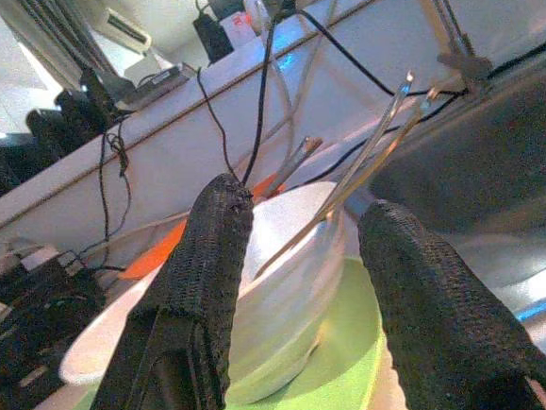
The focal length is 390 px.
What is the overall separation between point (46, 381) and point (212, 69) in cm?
44.6

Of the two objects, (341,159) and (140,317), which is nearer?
(140,317)

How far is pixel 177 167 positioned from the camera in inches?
24.03

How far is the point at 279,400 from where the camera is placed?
0.605ft

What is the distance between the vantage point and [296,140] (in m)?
0.60

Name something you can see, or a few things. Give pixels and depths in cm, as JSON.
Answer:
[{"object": "white bowl", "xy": [291, 283], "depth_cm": 15.2}]

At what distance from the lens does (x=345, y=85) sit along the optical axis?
585mm

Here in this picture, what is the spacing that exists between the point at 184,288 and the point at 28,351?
0.44m

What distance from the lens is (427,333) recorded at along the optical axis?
0.213 feet

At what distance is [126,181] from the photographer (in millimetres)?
621

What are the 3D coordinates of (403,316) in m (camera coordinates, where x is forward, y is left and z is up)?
(0.073, -0.025, -0.021)

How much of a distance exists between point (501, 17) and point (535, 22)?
5.3cm

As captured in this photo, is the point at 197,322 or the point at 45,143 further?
the point at 45,143

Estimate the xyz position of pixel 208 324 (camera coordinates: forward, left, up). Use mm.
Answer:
(64, 11, -20)

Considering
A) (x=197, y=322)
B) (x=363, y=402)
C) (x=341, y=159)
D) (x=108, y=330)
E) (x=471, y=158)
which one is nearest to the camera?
(x=197, y=322)

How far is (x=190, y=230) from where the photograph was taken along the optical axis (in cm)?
8.0

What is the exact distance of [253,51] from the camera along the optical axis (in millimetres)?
562

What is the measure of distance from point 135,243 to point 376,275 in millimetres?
612
